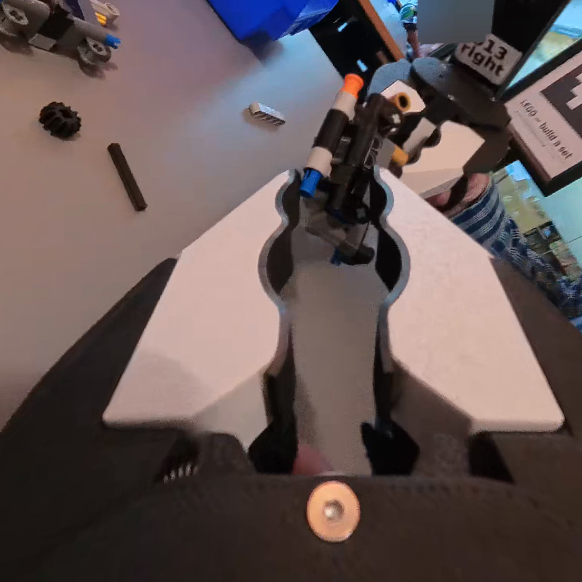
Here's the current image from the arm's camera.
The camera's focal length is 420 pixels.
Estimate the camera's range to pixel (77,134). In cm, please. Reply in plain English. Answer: 17.3 cm from the camera.
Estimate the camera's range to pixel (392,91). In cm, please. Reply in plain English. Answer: 22.6 cm from the camera.
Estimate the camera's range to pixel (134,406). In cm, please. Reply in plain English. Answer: 7.2 cm from the camera.
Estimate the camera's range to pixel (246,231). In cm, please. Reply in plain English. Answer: 10.3 cm from the camera.
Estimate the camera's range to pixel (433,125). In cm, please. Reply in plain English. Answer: 25.2 cm from the camera.
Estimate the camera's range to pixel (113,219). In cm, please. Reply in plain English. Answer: 17.1 cm from the camera.
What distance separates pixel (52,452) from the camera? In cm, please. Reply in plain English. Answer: Depth: 6.8 cm.
